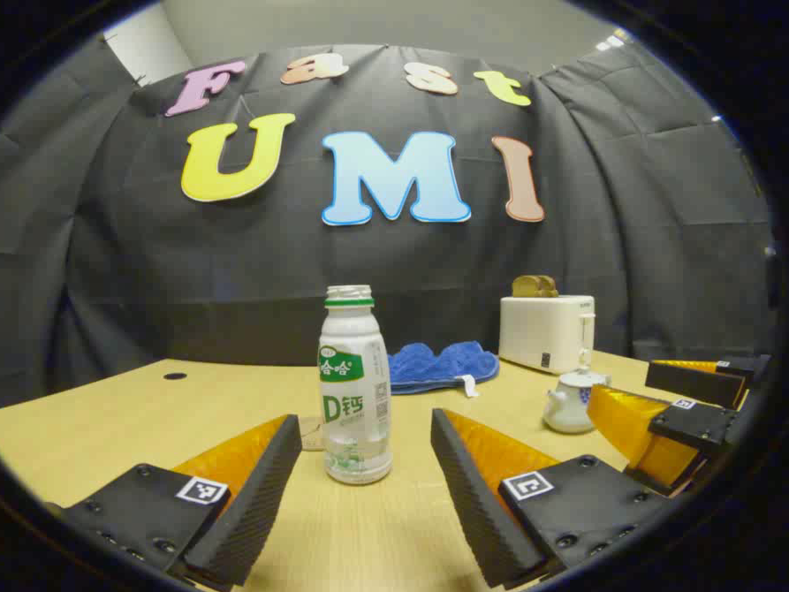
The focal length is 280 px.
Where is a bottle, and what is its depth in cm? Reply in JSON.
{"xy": [352, 345], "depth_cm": 20.7}
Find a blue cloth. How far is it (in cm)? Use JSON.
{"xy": [422, 372], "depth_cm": 47.4}
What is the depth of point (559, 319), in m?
0.447
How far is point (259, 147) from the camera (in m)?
0.674
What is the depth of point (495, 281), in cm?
68.0
